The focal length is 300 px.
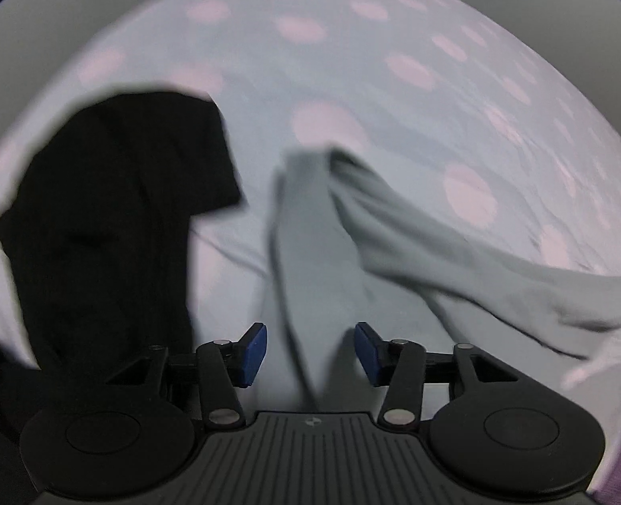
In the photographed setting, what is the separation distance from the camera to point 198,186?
0.203 meters

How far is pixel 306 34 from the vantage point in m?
0.307

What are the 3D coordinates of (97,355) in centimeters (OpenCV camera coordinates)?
(-13.1, 6.2, 14.0)

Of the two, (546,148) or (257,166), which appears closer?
(257,166)

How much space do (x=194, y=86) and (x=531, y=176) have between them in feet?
1.353

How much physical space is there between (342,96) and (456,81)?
0.678ft

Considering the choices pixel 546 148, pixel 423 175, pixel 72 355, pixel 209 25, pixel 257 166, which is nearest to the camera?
pixel 72 355

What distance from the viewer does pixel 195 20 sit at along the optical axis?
29.4cm

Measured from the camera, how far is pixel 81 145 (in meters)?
0.175

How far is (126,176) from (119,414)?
185 mm

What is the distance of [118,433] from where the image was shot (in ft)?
0.149

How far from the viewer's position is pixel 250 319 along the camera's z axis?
19.2 cm

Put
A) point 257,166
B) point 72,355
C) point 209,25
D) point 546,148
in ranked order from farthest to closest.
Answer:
point 546,148 → point 209,25 → point 257,166 → point 72,355

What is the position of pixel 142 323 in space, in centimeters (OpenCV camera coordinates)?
(-10.3, 4.2, 15.7)

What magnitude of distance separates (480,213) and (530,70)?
2.031 feet

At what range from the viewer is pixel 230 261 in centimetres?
19.8

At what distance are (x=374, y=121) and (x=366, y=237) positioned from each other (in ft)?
0.455

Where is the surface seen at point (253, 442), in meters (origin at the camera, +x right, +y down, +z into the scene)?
(-0.012, 0.039, 0.051)

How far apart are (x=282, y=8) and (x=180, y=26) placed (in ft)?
0.496

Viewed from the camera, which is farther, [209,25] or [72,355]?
[209,25]

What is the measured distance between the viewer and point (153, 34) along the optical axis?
27.5cm

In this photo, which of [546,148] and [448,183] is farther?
[546,148]

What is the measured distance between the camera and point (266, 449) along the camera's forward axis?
0.050 meters
